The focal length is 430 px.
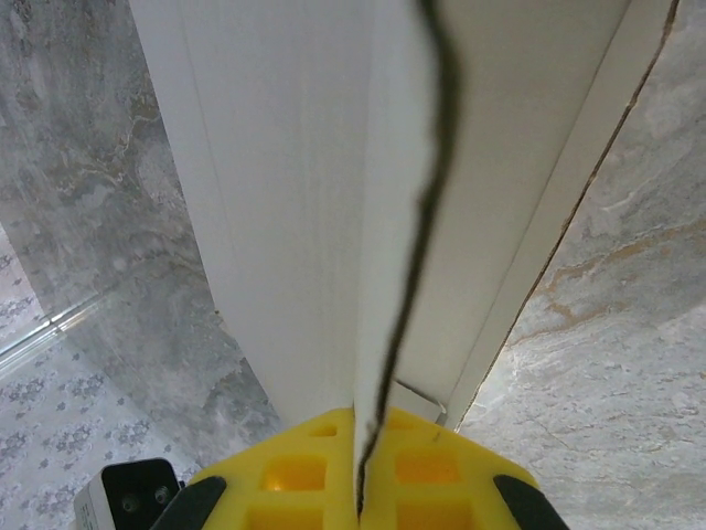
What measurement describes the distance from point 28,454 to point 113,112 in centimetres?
66.9

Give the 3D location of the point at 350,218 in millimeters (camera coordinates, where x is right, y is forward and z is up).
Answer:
(-2, 162, 18)

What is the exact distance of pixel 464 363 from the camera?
0.179 meters

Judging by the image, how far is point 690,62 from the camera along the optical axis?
0.298ft

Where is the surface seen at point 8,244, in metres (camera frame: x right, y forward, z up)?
(-0.475, 0.585, 0.029)

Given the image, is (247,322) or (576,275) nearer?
(576,275)

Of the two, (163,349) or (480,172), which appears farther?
(163,349)

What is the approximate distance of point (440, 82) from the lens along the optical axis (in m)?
0.116

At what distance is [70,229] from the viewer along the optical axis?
401mm

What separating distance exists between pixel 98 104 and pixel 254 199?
0.126 meters

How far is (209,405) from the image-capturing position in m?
0.459

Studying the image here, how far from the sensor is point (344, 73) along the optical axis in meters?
0.134

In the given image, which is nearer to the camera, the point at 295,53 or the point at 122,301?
the point at 295,53

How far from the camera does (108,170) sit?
284 millimetres

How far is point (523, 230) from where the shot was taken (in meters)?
0.131

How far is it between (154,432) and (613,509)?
0.730 metres

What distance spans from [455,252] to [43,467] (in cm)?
78.4
